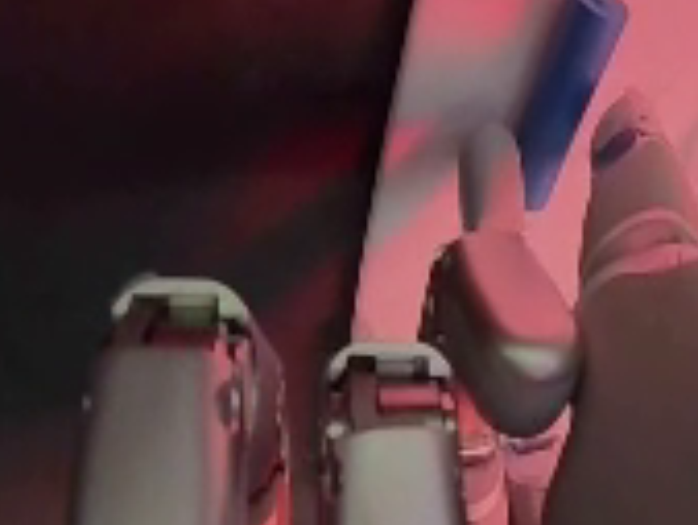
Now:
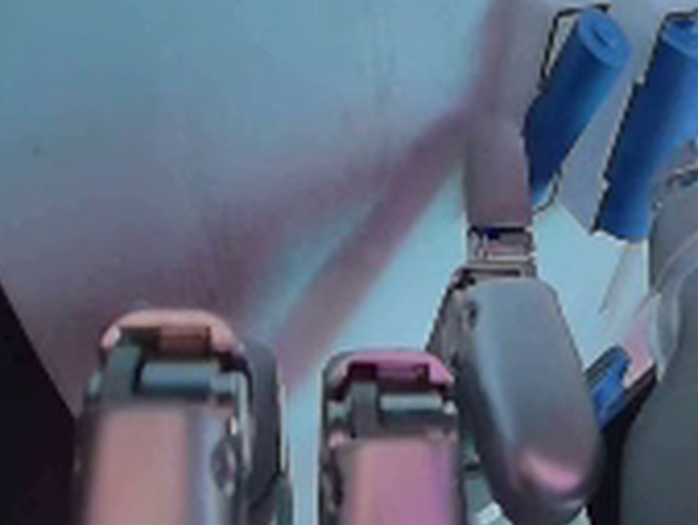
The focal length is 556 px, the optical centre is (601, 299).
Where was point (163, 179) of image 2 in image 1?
[545, 16]
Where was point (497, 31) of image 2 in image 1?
out of view
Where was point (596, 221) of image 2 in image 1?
out of view
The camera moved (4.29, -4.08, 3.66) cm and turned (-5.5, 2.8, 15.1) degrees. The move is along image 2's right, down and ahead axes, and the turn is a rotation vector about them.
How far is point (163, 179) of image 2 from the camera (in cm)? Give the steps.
Same point in image 1: (545, 16)
Lens distortion: too large to triangulate
Depth by eye ≈ 7.8 cm
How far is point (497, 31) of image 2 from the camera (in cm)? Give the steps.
Same point in image 1: out of view, so can't triangulate
Depth by eye ≈ 12.3 cm
